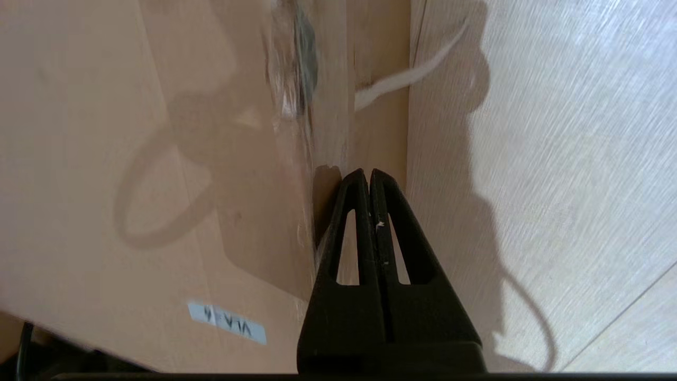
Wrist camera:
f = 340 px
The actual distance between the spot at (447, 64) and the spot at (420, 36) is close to 2.5 cm.
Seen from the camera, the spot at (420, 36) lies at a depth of 21.5 cm.
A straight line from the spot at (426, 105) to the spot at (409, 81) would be 2.1 cm long.
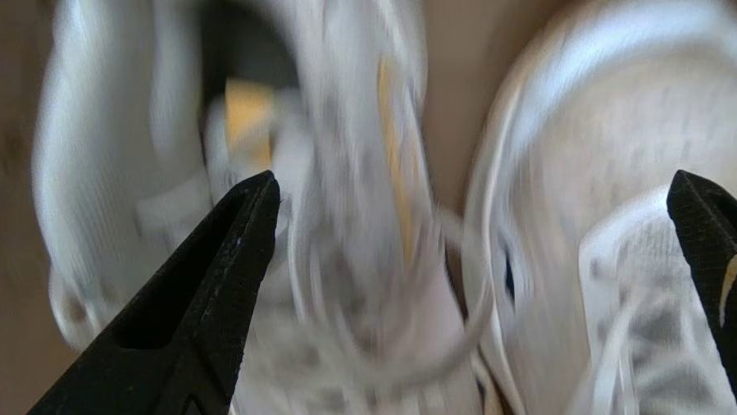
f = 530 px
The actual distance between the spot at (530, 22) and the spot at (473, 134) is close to 4.8 cm.
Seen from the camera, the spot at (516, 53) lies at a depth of 19.8 cm.
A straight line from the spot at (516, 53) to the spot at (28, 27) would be 16.7 cm long.
